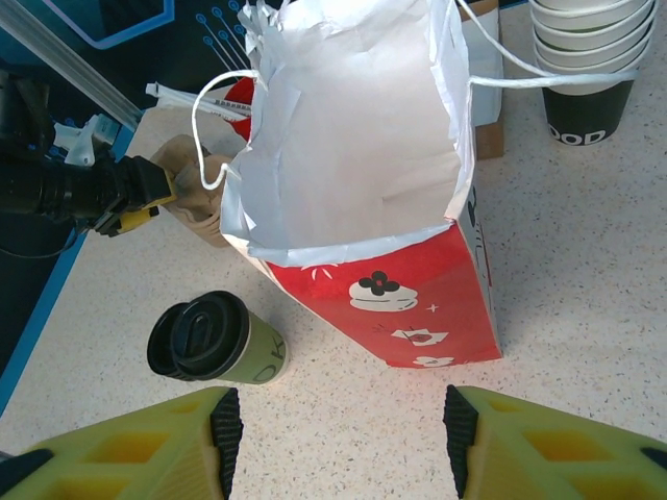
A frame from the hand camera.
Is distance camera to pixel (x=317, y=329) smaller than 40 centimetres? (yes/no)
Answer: No.
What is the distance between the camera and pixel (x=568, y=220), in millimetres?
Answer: 405 millimetres.
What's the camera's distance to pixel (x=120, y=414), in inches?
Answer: 21.7 inches.
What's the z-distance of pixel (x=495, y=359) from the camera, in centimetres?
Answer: 37.8 centimetres.
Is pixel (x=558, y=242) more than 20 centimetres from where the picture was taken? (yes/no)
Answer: Yes.
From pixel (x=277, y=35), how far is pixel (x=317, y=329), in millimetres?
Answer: 305 millimetres.
